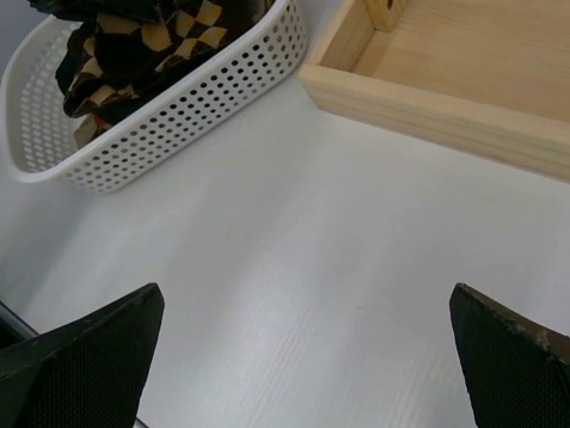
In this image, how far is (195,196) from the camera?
476mm

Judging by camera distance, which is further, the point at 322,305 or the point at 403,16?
the point at 403,16

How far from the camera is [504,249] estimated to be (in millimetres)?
323

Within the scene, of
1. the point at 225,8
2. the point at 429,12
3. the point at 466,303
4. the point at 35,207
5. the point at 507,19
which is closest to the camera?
the point at 466,303

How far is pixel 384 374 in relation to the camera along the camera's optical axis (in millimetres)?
327

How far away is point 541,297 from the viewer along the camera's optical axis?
300 mm

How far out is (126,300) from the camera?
0.426 ft

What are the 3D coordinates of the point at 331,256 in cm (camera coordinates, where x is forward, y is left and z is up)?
(38.3, -3.9, -3.5)

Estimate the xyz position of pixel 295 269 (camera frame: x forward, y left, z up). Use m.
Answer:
(0.393, -0.010, -0.047)

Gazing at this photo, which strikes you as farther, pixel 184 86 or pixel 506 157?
pixel 184 86

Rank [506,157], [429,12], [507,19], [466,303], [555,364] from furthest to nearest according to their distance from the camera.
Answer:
[429,12], [507,19], [506,157], [466,303], [555,364]

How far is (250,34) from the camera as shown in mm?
400

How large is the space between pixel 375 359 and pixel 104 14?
1.248 feet

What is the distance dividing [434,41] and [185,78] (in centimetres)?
22.3

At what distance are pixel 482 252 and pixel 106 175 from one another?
1.204ft

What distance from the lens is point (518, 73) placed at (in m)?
0.367

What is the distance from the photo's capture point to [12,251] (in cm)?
57.5

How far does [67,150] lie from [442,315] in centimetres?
46.7

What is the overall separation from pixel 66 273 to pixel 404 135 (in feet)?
1.252

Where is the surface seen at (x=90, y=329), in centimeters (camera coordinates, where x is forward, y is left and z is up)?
(10.7, 4.3, -2.6)

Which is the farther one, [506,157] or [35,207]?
[35,207]

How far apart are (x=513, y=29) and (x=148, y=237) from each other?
1.272 feet

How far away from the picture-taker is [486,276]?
1.054ft
